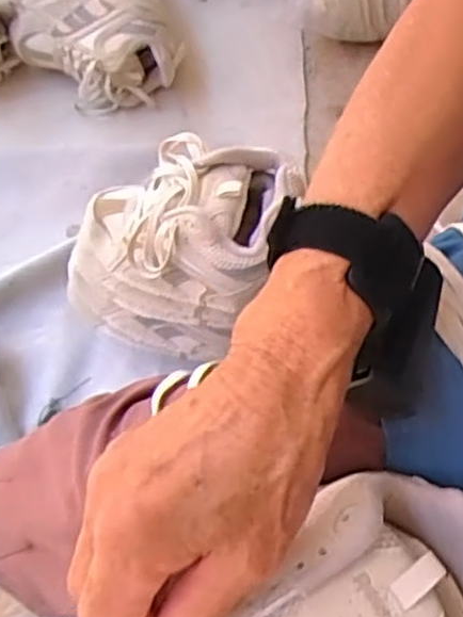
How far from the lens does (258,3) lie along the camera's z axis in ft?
3.55

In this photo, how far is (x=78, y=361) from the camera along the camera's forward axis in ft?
2.59

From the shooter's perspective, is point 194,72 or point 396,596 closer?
point 396,596

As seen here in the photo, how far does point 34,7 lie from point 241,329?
0.87 metres

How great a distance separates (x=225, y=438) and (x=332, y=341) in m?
0.05

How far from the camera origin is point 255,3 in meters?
1.08

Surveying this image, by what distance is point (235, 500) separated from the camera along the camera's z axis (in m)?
0.23

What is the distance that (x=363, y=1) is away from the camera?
888 millimetres

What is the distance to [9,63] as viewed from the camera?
1.03 m

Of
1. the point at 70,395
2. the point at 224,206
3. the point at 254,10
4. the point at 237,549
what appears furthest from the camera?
the point at 254,10

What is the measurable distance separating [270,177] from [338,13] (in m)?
0.42

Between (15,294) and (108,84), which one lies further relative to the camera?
(108,84)

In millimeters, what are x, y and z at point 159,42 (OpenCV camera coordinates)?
(-90, -347, 909)

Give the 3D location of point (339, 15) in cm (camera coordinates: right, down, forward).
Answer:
(14.6, -39.5, 90.6)

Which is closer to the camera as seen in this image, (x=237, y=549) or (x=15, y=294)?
(x=237, y=549)

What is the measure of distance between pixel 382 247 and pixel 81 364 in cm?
58.1

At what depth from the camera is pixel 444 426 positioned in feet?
1.07

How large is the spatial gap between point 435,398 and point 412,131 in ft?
0.43

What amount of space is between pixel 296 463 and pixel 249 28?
0.95 m

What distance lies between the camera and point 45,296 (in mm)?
834

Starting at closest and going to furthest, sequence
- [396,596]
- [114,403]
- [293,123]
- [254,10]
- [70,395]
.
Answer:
[396,596], [114,403], [70,395], [293,123], [254,10]

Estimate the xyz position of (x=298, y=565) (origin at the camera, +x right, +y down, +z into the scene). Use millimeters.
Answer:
(27, 99, 275)

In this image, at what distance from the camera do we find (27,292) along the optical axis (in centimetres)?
82.7
